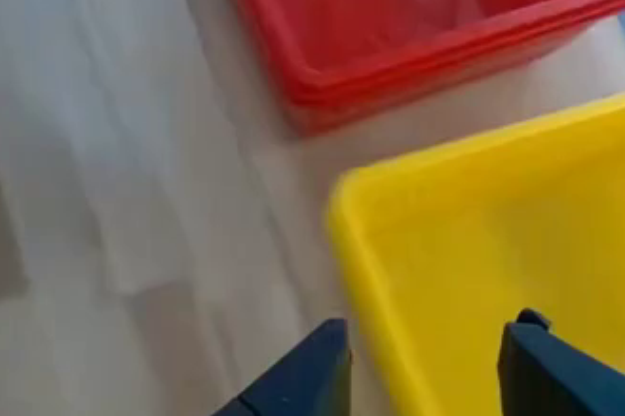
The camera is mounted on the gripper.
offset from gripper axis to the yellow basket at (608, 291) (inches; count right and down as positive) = +3.3, +2.0
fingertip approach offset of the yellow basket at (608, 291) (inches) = 5.0
